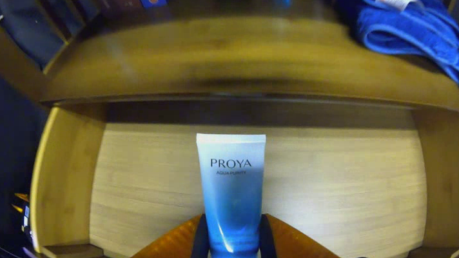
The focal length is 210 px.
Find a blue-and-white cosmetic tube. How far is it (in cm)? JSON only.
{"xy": [231, 197], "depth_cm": 12.3}
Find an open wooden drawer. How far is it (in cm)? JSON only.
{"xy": [63, 184], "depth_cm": 18.9}
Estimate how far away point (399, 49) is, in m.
0.142
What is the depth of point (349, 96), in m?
0.138
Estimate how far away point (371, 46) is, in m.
0.154
